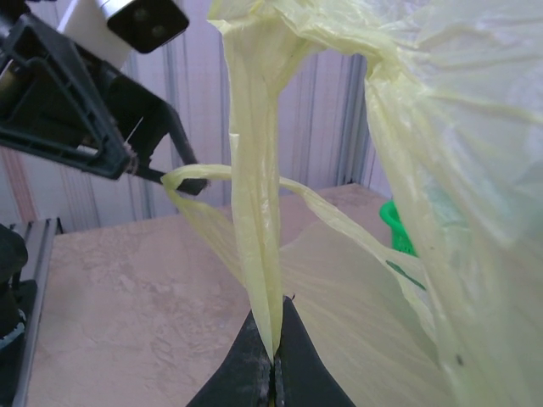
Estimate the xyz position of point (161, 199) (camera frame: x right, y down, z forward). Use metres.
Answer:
(-0.245, -0.004, 0.759)

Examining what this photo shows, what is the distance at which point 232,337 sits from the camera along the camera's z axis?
0.416m

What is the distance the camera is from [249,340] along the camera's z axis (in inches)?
2.68

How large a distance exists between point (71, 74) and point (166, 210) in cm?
63.2

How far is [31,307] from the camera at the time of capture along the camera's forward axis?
446mm

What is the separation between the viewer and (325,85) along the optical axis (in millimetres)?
825

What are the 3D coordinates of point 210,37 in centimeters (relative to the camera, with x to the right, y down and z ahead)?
(-11.8, -33.1, 67.1)

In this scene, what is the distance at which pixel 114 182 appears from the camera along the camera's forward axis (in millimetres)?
700

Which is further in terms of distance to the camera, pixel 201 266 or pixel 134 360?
pixel 201 266

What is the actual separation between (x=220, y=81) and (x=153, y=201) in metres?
0.302

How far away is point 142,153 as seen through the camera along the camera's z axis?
0.252 metres

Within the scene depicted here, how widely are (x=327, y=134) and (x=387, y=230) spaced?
0.329m

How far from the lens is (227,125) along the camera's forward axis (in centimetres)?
76.1

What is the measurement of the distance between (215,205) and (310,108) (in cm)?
33.7

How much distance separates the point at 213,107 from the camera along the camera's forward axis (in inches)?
28.70

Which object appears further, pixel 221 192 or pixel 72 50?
pixel 221 192

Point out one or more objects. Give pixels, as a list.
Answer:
- bag (458, 170)
- strip (254, 211)
